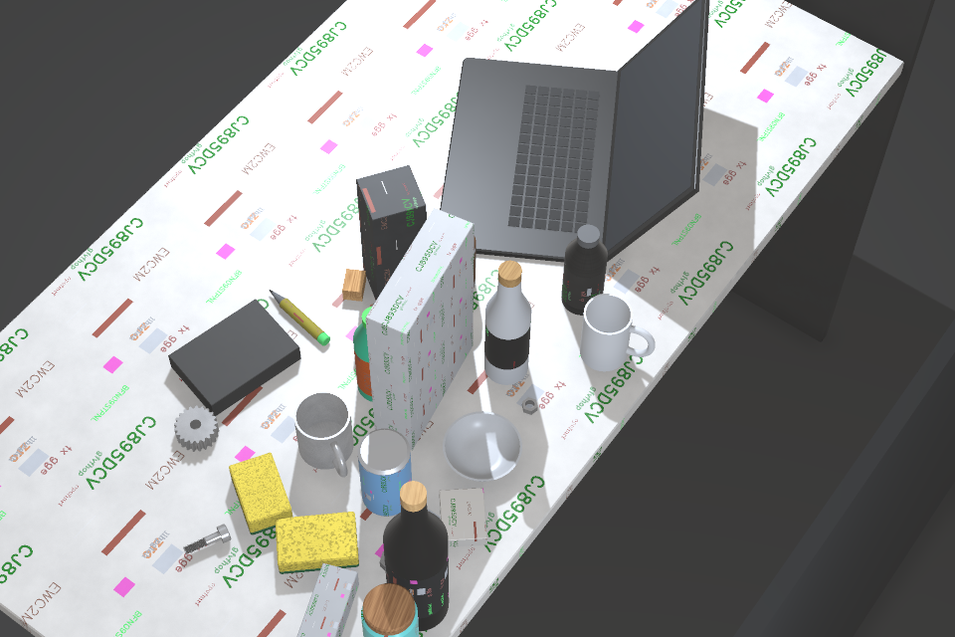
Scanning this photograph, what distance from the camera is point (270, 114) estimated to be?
8.668 feet

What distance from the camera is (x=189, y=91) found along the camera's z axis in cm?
370.4

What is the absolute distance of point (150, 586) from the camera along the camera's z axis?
2225 millimetres

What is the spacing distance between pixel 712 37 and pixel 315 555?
1061 mm

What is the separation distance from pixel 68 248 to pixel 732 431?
1.34 metres

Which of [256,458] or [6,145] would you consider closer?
[256,458]

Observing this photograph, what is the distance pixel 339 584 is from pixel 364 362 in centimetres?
29.4

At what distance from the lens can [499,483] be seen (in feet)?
7.57

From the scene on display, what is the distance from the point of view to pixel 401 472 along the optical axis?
2.19 m

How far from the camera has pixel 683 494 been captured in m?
3.20

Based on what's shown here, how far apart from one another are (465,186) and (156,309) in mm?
475

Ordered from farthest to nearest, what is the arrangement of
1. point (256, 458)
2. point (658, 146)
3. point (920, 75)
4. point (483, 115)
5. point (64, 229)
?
point (920, 75)
point (64, 229)
point (483, 115)
point (658, 146)
point (256, 458)

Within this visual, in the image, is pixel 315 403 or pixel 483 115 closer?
pixel 315 403

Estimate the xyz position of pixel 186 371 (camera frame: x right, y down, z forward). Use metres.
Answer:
(-0.389, 0.071, 2.361)

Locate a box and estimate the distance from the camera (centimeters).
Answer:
(422,325), 214.2 centimeters

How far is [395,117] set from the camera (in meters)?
2.64

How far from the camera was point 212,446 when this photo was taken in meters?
2.33

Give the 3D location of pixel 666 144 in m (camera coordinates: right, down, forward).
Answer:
(0.261, -0.240, 2.443)
